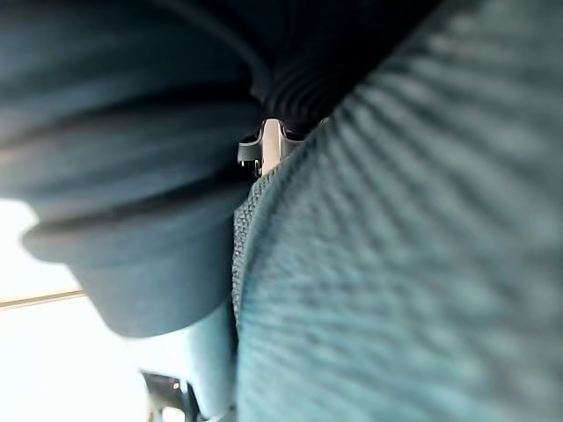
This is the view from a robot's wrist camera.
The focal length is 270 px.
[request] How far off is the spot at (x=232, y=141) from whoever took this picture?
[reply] 0.064 meters
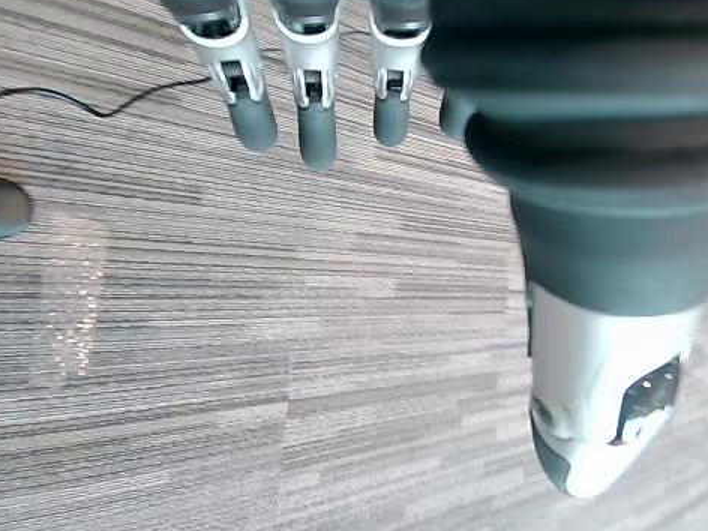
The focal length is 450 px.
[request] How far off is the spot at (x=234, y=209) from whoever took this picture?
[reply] 0.628 meters
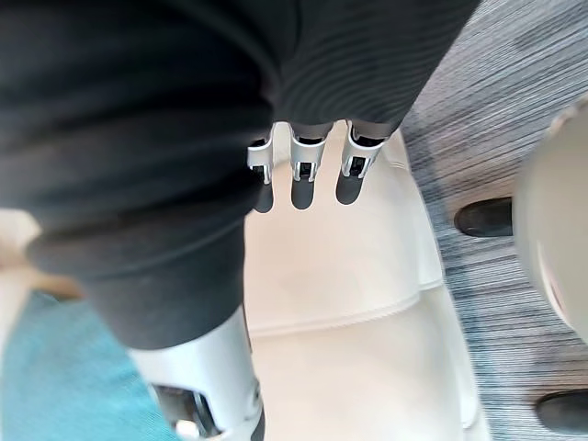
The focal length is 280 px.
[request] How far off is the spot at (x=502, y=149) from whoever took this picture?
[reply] 0.501 meters
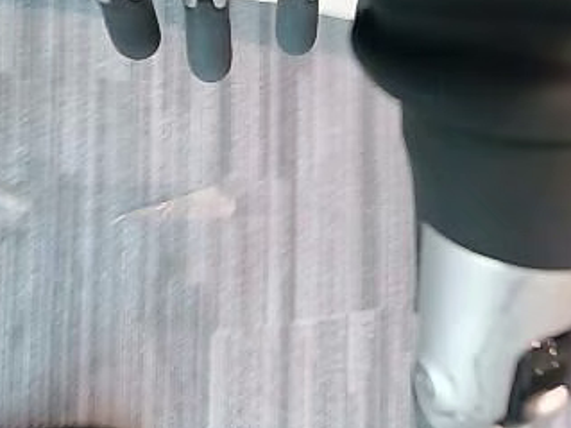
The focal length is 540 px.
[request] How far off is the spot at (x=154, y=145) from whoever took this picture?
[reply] 0.603 meters
